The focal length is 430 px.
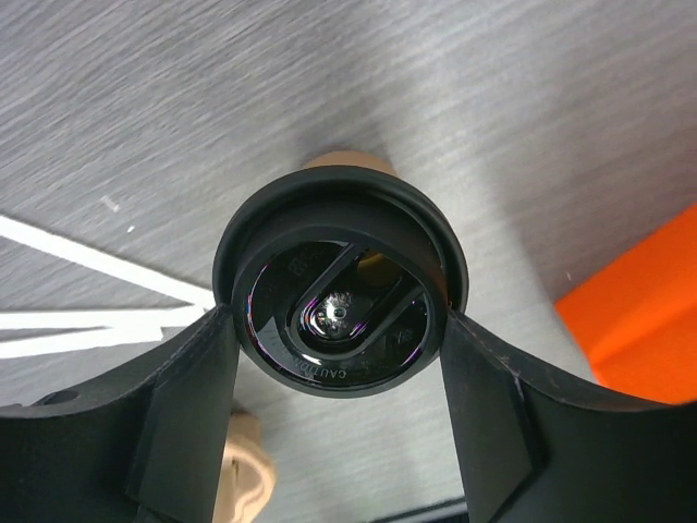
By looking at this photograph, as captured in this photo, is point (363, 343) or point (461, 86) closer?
point (363, 343)

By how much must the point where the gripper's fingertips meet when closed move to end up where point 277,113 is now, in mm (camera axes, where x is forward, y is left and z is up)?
(70, 34, 95)

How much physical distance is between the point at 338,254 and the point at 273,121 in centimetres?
12.2

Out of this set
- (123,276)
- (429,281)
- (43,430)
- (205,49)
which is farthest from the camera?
(123,276)

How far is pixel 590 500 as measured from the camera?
0.06 m

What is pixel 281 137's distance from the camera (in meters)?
0.23

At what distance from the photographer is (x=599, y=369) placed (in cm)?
22.3

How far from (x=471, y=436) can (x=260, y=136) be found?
0.18 m

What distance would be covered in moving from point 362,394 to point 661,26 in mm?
217

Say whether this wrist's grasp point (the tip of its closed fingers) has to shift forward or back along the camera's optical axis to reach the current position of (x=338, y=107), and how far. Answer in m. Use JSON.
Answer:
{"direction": "forward", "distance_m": 0.068}

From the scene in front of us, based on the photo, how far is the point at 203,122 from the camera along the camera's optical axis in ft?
0.73

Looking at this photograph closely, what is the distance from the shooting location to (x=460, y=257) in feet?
0.46

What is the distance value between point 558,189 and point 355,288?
0.520 ft

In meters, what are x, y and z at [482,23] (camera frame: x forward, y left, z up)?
(0.199, -0.063, 0.113)

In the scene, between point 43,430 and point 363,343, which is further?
point 363,343

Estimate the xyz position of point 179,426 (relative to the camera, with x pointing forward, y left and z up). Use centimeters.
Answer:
(8.6, 3.5, -3.3)

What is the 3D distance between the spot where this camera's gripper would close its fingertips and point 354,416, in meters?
0.20

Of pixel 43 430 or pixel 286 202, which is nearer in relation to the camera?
pixel 43 430

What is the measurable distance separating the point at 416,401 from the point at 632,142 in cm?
21.1

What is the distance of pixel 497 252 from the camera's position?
0.25 m

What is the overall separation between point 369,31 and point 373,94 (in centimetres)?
2.8

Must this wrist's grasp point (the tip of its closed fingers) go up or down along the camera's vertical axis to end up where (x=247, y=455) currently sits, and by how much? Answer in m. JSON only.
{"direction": "down", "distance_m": 0.104}

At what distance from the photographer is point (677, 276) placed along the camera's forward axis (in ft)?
0.70

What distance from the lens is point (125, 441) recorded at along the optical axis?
0.07 meters

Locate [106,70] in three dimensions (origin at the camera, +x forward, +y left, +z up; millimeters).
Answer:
(211, 122, 97)

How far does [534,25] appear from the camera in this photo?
0.653ft

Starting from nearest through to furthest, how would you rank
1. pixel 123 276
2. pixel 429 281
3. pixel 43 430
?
pixel 43 430
pixel 429 281
pixel 123 276
